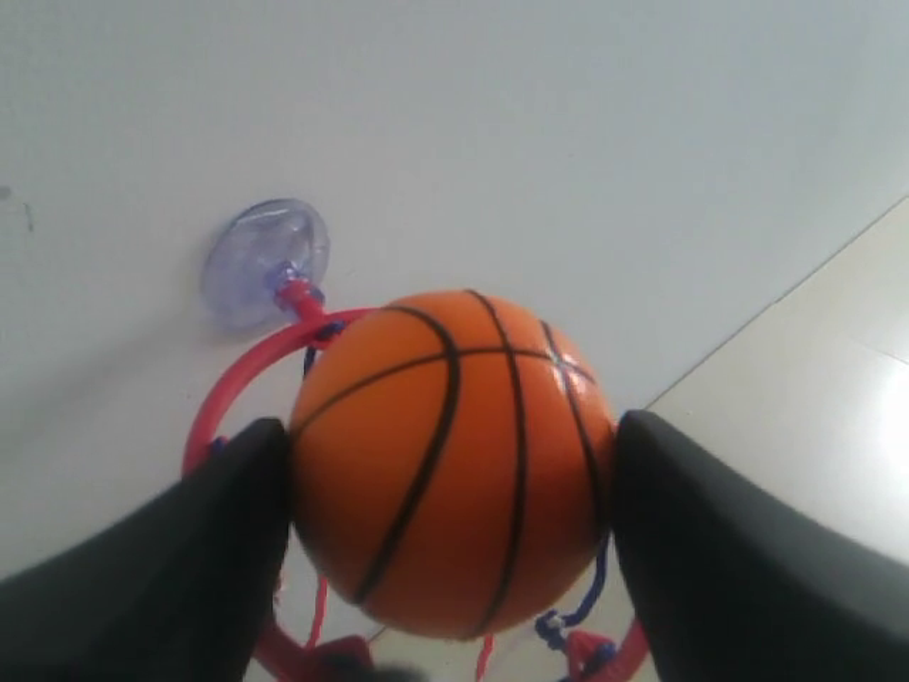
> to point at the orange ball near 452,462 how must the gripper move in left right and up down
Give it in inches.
left by 0.1 inches, then up by 0.6 inches
